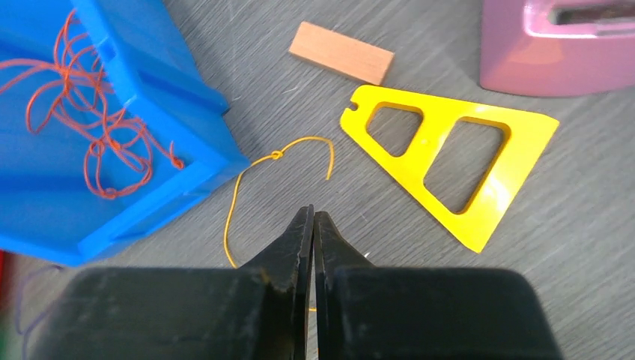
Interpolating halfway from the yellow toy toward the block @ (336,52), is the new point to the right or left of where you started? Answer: left
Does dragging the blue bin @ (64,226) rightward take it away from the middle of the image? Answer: no
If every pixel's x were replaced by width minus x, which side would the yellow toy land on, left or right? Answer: left
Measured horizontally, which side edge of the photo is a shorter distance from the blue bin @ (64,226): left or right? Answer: left
